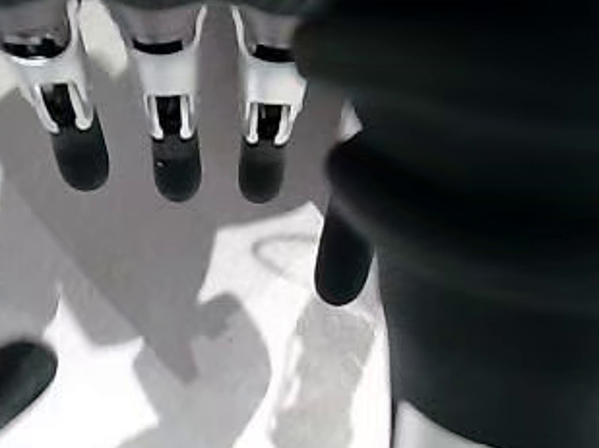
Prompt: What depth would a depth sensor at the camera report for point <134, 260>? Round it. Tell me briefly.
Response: Roughly 67 centimeters from the viewpoint.

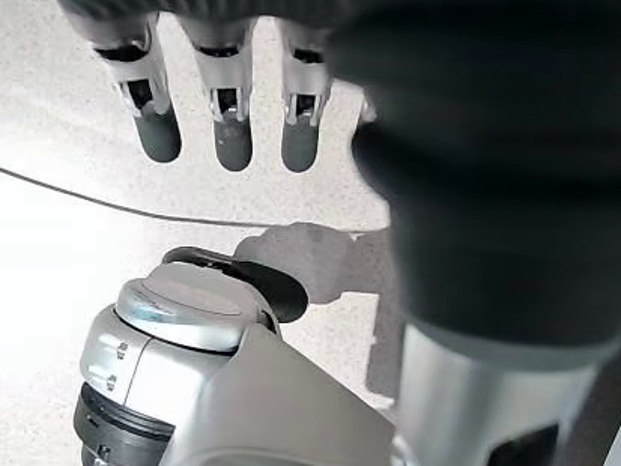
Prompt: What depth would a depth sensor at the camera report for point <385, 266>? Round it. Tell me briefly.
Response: Roughly 69 centimeters from the viewpoint.

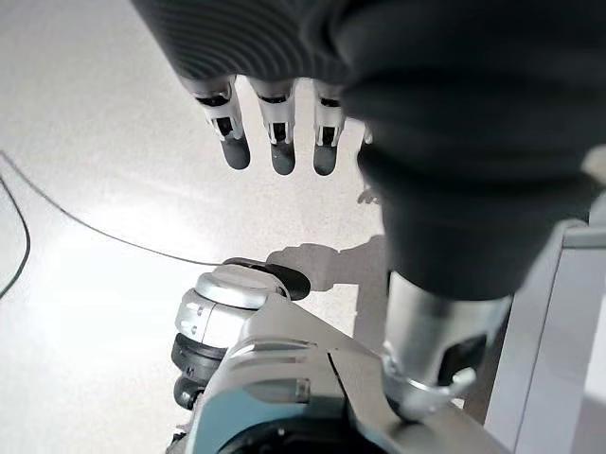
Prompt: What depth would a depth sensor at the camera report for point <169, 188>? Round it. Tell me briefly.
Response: Roughly 65 centimeters from the viewpoint.

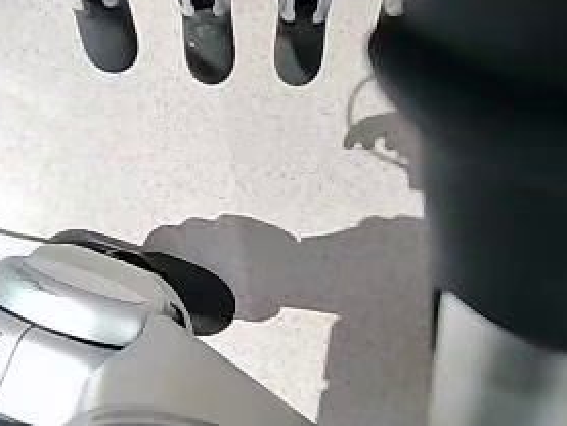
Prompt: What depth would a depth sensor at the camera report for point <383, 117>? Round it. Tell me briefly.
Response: Roughly 75 centimeters from the viewpoint.

